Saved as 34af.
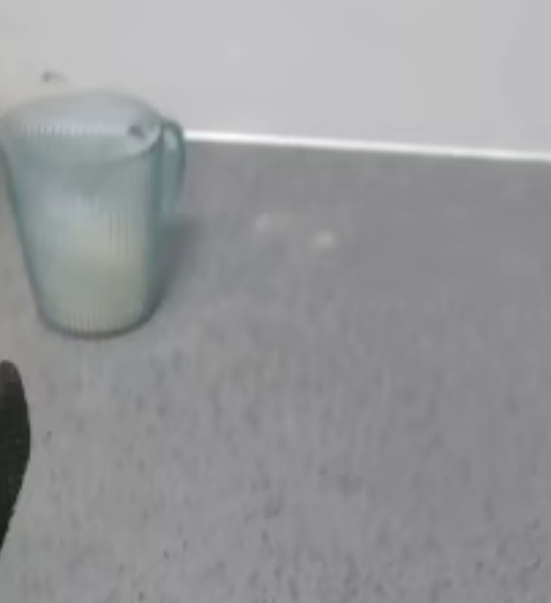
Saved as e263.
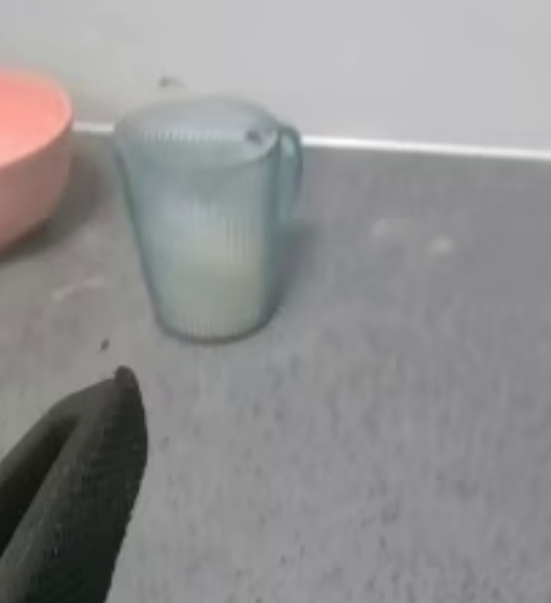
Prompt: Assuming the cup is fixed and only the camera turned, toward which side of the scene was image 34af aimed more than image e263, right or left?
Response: right

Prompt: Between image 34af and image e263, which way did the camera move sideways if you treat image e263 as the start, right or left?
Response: right

